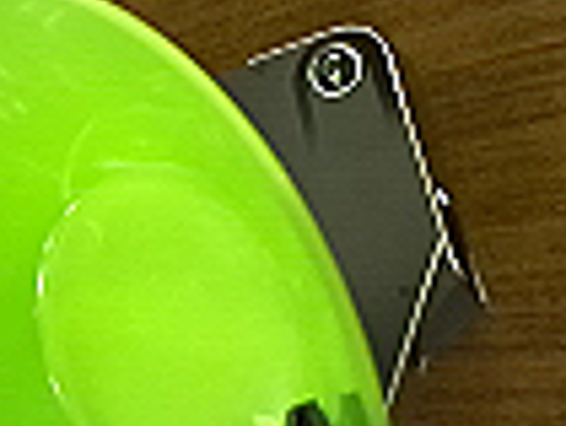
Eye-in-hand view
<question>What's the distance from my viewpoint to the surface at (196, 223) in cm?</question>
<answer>16.2</answer>
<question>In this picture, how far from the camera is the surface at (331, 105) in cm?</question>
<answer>49.4</answer>
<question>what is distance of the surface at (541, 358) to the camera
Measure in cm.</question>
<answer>66.8</answer>
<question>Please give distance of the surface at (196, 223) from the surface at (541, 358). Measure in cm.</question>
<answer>65.6</answer>
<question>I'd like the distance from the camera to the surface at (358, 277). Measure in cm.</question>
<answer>45.4</answer>
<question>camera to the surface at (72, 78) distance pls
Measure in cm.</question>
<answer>14.9</answer>
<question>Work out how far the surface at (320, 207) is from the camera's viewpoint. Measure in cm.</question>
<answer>48.0</answer>
